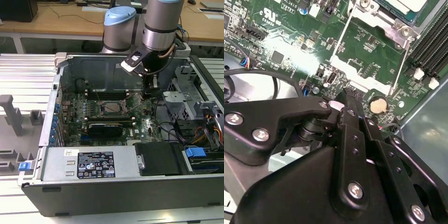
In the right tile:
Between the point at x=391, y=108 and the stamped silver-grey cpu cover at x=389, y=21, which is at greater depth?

The point at x=391, y=108

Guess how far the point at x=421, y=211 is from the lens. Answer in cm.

6.8 centimetres

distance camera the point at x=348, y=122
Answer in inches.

4.4 inches

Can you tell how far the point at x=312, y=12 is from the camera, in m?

0.152 metres

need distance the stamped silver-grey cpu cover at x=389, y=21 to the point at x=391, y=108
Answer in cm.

9.8 centimetres

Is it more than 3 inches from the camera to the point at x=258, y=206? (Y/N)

N

